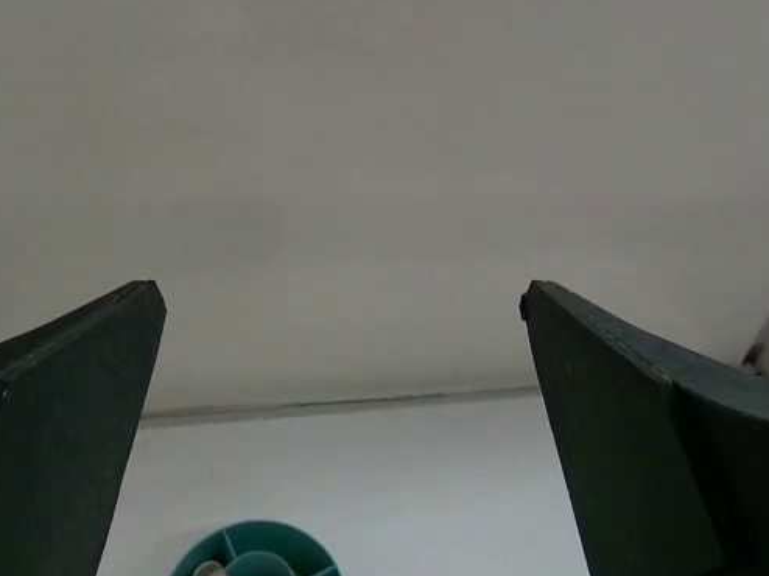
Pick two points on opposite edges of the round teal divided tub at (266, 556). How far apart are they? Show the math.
Real size: about 12.0 cm
Opposite edges: (187, 555), (329, 555)
Apparent size = 329 - 187 = 142 px
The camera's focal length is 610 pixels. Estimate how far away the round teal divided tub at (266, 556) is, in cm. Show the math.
Distance = focal length * real size / apparent size = 610 * 12.0 / 142 = 51.5 cm
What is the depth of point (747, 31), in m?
0.642
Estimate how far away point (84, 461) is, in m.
0.109
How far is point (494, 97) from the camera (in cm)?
61.3
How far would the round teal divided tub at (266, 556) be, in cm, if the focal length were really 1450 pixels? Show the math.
Distance = focal length * real size / apparent size = 1450 * 12.0 / 142 = 122.5 cm
